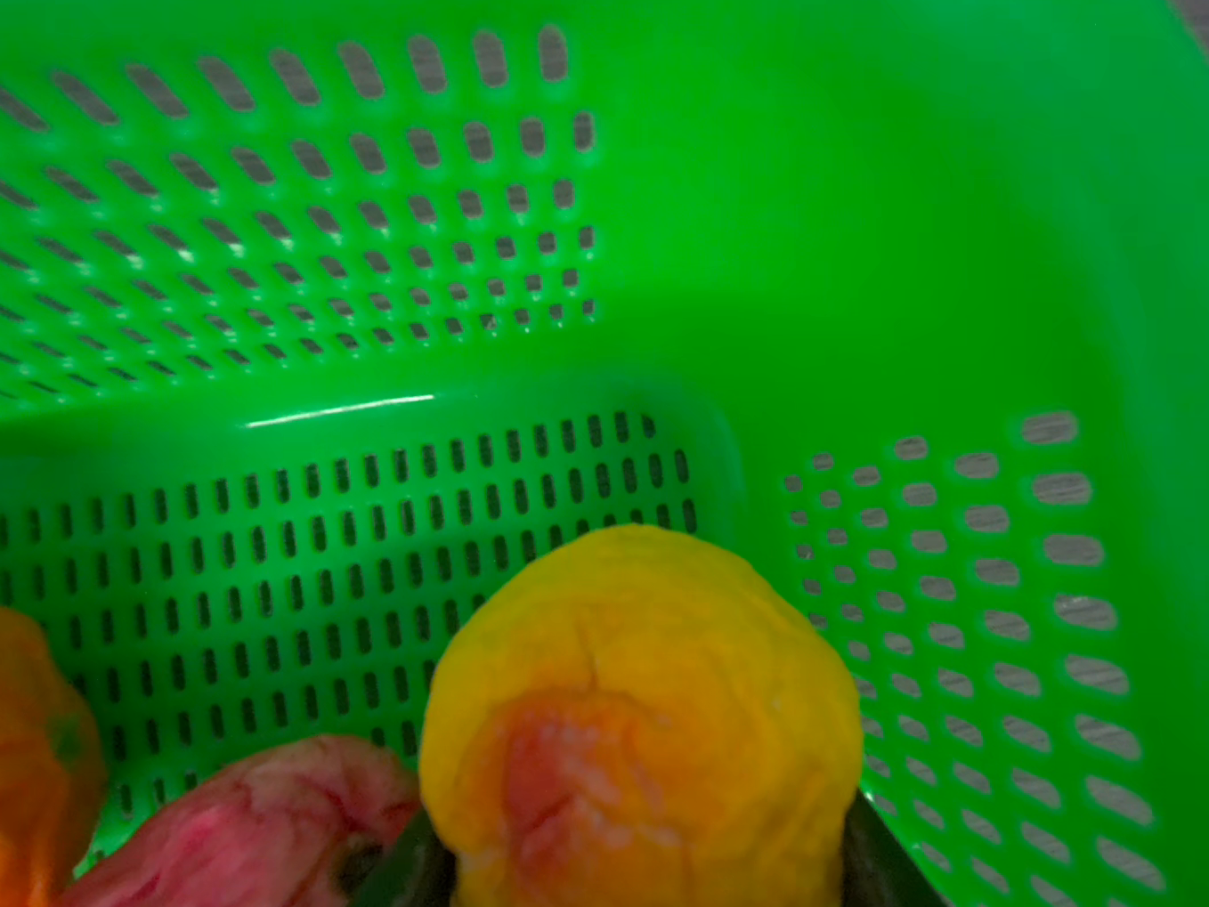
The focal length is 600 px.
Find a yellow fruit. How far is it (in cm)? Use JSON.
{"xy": [643, 740], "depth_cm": 7.4}
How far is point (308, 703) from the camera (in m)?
0.140
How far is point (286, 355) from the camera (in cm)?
12.7
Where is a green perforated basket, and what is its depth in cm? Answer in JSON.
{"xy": [364, 255], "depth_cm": 10.4}
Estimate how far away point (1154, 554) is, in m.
0.066
